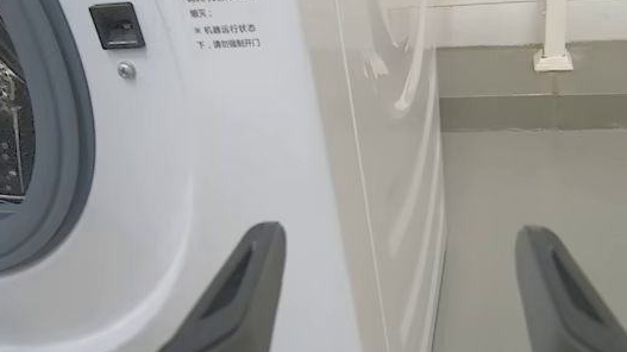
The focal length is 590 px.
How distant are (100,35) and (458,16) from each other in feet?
2.88

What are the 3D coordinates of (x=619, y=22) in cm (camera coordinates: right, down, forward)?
(56.6, -28.4, 99.7)

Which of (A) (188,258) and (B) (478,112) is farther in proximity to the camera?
(B) (478,112)

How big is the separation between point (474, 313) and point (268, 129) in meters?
0.49

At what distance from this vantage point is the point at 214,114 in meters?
0.27

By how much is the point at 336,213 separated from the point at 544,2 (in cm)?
86.5

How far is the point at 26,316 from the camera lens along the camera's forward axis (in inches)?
17.16

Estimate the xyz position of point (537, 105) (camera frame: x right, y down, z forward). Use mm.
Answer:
(379, -119, 938)

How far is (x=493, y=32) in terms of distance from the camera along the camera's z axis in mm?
1048

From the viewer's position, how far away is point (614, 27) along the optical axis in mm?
1004

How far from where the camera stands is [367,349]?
352 mm

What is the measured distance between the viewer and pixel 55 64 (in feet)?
1.00

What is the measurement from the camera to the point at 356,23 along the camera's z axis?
11.91 inches

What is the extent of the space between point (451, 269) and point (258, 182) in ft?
1.68

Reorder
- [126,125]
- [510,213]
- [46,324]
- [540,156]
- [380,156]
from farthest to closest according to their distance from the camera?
[540,156] > [510,213] > [46,324] > [380,156] > [126,125]

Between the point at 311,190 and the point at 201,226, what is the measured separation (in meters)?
0.07

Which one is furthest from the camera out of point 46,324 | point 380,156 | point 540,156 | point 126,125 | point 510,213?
point 540,156

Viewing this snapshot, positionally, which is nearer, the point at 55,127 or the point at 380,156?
the point at 55,127

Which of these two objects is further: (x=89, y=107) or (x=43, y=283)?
(x=43, y=283)

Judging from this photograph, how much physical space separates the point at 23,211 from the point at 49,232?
0.02 metres

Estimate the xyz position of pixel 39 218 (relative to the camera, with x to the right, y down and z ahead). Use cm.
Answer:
(-16.3, 2.5, 37.0)

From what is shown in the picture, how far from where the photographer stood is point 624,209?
76.2 cm

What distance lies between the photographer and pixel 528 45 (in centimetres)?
106.1
